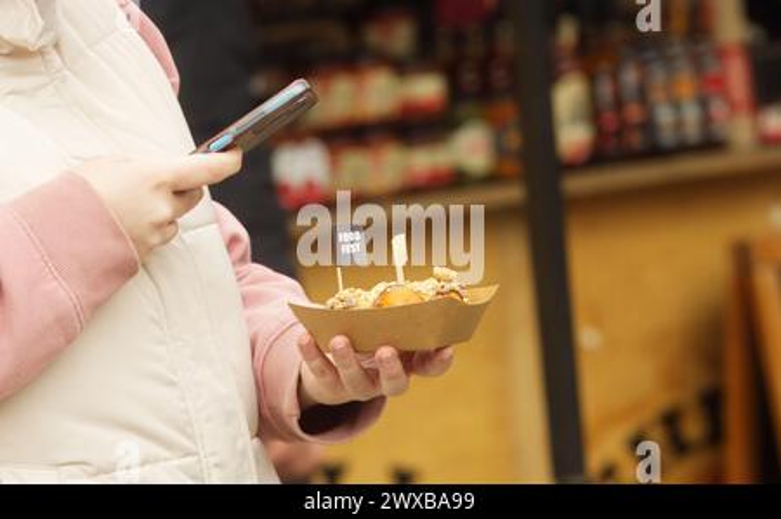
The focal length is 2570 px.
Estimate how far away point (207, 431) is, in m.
1.96
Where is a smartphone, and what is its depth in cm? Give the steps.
Position in the image: (264, 120)
Endpoints: (195, 151), (313, 91)
Size in the image = √((313 − 195)² + (151 − 91)²) = 132 px
True size ≈ 10.0 cm
Distance = focal length × true size / size in the image = 2570 × 10.0 / 132 = 194.7 cm
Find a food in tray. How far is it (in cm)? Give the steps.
Position in the image: (401, 292)
Endpoints: (327, 304), (462, 285)
Size in the image = √((462 − 327)² + (304 − 285)²) = 136 px
True size ≈ 10.3 cm
Distance = focal length × true size / size in the image = 2570 × 10.3 / 136 = 194.6 cm
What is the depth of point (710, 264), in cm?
441.0
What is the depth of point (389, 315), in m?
1.91
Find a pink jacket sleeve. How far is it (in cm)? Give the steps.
Position in the image: (283, 351)
Endpoints: (216, 203), (323, 441)
Size in the image = √((323 − 216)² + (441 − 203)²) = 261 px
True size ≈ 21.1 cm
Distance = focal length × true size / size in the image = 2570 × 21.1 / 261 = 207.8 cm
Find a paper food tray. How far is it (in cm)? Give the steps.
Position in the image: (400, 323)
Endpoints: (308, 328), (481, 316)
Size in the image = √((481 − 308)² + (328 − 316)²) = 173 px
True size ≈ 13.0 cm
Distance = focal length × true size / size in the image = 2570 × 13.0 / 173 = 193.1 cm
